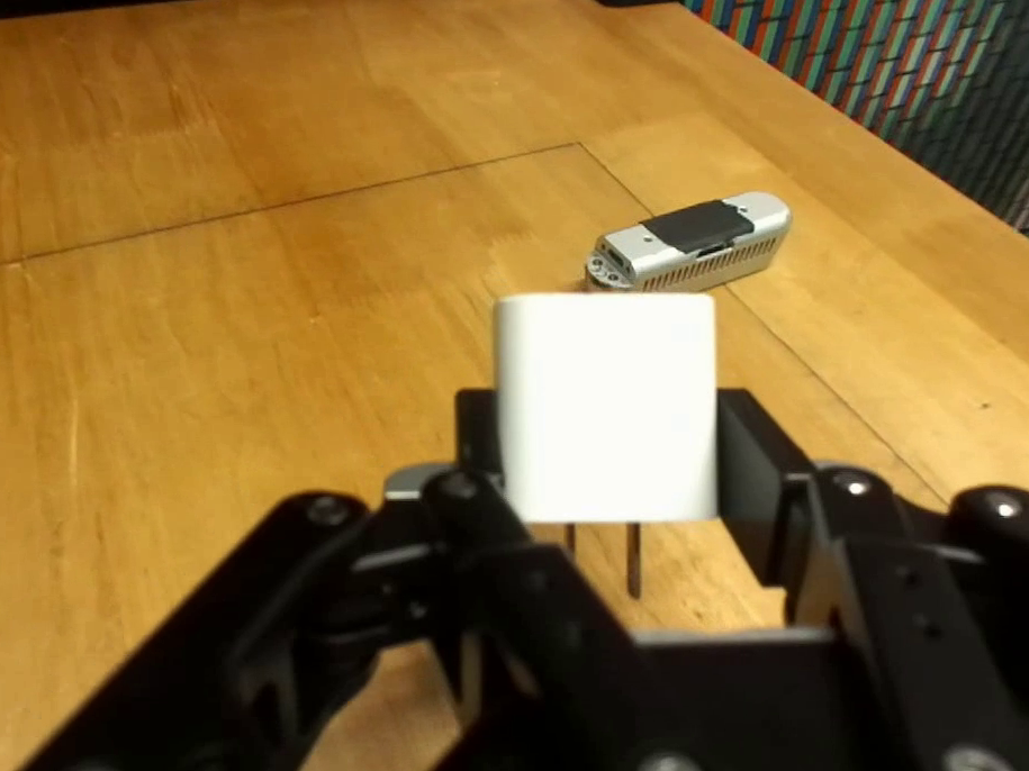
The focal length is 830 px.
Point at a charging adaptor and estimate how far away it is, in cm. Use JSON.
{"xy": [606, 408], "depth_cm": 15.0}
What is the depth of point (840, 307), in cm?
31.6
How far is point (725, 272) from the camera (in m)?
0.316
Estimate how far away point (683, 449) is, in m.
0.151
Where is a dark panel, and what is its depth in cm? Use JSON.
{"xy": [694, 241], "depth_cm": 29.9}
